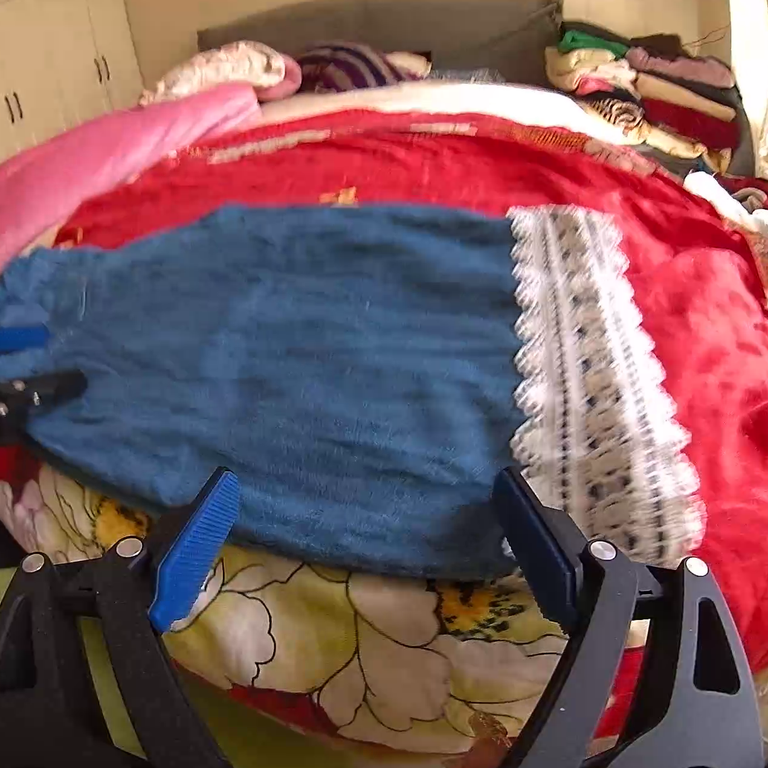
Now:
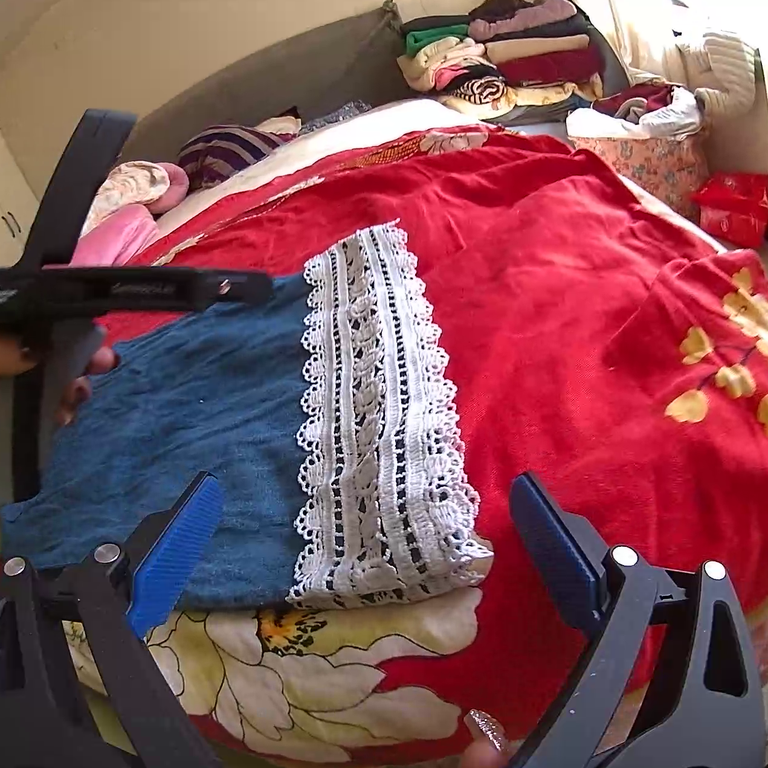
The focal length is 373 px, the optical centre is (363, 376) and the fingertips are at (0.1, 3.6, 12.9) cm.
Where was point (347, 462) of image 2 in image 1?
[574, 441]
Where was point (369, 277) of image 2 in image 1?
[588, 259]
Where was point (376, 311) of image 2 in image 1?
[600, 297]
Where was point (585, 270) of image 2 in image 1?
[735, 343]
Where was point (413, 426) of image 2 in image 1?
[659, 430]
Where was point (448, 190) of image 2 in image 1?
[626, 205]
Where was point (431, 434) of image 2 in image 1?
[673, 443]
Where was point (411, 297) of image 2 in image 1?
[626, 299]
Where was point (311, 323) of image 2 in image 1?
[522, 278]
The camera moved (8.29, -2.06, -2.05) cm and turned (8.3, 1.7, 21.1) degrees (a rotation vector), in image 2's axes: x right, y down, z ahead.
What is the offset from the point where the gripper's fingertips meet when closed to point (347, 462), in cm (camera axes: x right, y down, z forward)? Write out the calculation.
Match in image 1: (574, 441)
Lens distortion: too large to triangulate
Depth by eye ≈ 13.9 cm
Right of the camera = (x - centre x) * depth / focal length = (347 - 363) * 13.9 / 373 = -0.6 cm
Down from the camera = (y - centre y) * depth / focal length = (462 - 376) * 13.9 / 373 = 3.2 cm
From the fingertips = (right, down, depth) - fingertips = (-0.6, 3.2, 13.9) - (0.1, 3.6, 12.9) = (-0.7, -0.4, 1.0) cm
Is that point where the fingertips would close? maybe
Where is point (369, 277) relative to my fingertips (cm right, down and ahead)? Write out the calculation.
Match in image 1: (588, 259)
Lens distortion: too large to triangulate
Depth by eye ≈ 20.0 cm
Right of the camera ≈ 0.3 cm
Down from the camera ≈ -5.5 cm
From the fingertips = (right, down, depth) - fingertips = (0.3, -5.5, 20.0) - (0.1, 3.6, 12.9) = (0.2, -9.1, 7.1) cm
Is that point where the fingertips would close? no
